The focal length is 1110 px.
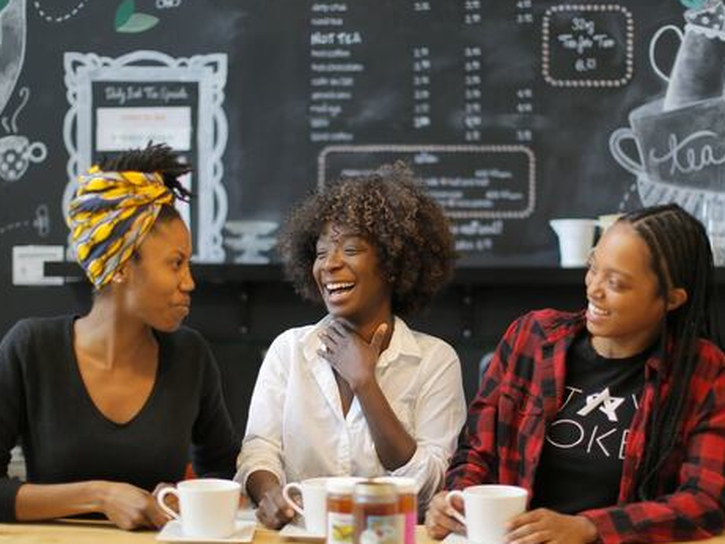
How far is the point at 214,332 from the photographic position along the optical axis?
4107 millimetres

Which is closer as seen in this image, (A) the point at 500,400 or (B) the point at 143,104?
(A) the point at 500,400

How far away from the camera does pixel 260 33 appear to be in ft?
13.4

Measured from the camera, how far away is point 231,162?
161 inches

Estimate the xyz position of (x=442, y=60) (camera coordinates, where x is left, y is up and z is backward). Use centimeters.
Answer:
(-29, 77, -404)

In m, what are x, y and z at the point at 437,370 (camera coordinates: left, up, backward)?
(-0.15, -0.20, -2.28)

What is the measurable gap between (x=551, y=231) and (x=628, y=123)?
0.48 meters

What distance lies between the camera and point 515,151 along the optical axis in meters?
4.02

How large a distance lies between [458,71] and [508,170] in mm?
402

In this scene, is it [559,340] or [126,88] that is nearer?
[559,340]

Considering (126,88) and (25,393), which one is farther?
(126,88)

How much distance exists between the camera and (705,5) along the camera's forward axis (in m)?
4.03

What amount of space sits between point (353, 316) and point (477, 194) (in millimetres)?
1796

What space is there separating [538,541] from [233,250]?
263 cm

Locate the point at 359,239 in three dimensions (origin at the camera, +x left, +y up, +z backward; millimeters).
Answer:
(7, 67, -2317)

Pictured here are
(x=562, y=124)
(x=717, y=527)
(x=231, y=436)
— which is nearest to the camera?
(x=717, y=527)

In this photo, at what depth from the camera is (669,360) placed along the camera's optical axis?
75.4 inches

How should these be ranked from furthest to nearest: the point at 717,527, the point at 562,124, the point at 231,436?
the point at 562,124
the point at 231,436
the point at 717,527

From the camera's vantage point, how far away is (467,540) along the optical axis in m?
1.62

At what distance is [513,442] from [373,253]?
544 mm

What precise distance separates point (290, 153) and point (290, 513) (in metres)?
2.47

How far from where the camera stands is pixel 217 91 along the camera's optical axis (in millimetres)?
4084

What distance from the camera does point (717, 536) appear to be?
173 centimetres
